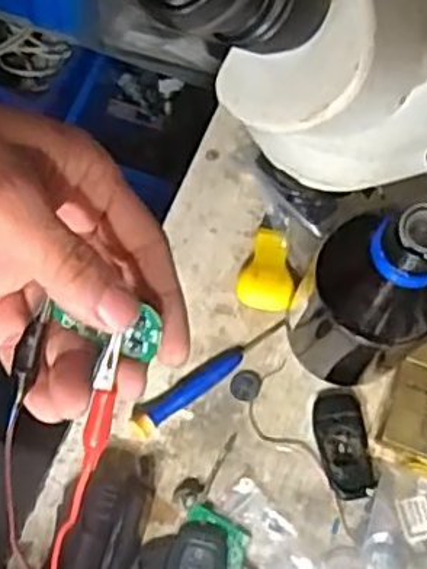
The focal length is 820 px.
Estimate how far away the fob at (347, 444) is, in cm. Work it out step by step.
Edges: (329, 388), (355, 499)
Physical size across the view: about 7.4 cm
Size in the image = sqrt((355 - 329)^2 + (499 - 388)^2) = 114 px
Depth = focal length * physical size / size in the image = 820 * 7.4 / 114 = 53.2 cm
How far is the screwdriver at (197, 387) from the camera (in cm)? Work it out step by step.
Edges: (137, 439), (284, 319)
Physical size across the view: about 12.7 cm
Size in the image = sqrt((284 - 137)^2 + (439 - 319)^2) = 190 px
Depth = focal length * physical size / size in the image = 820 * 12.7 / 190 = 54.8 cm
